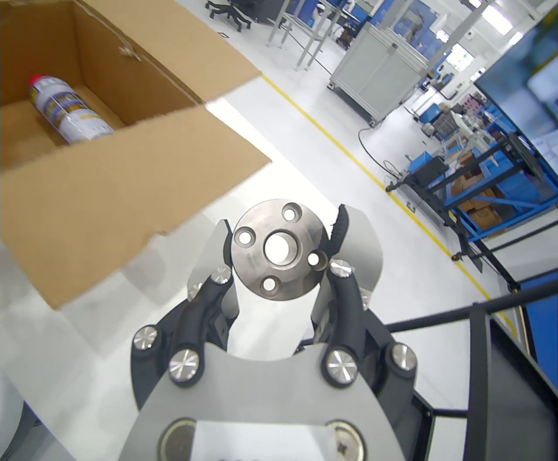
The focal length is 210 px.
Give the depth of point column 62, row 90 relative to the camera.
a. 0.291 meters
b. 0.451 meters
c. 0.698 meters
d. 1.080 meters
a.

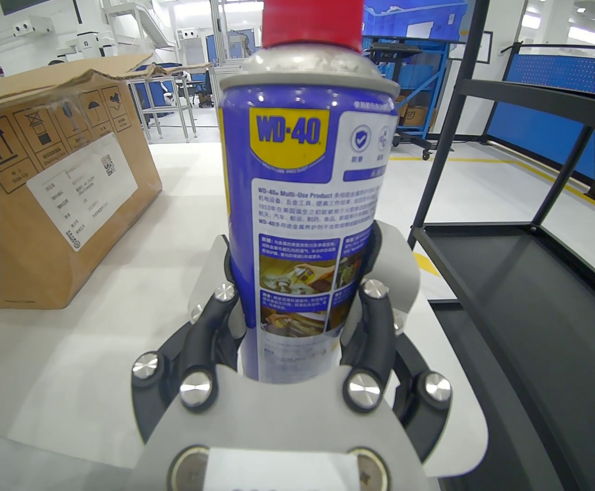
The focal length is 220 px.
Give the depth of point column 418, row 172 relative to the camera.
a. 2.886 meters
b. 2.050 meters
b.

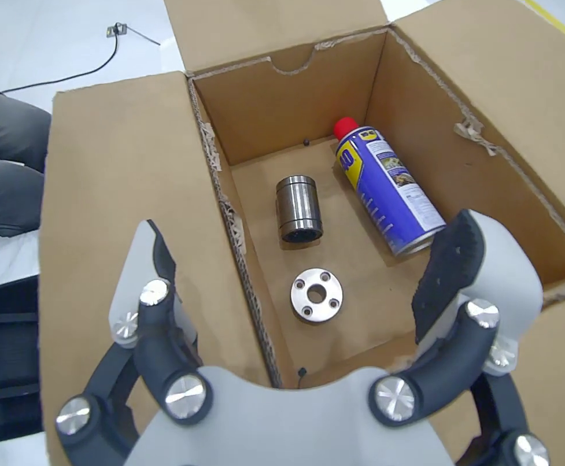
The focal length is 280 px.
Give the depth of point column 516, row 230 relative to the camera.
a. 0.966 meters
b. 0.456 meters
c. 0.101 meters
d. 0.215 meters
d.

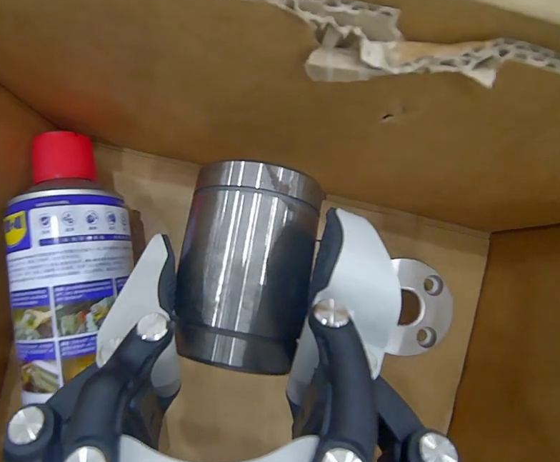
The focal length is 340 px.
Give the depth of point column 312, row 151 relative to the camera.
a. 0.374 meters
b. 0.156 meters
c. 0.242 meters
b.

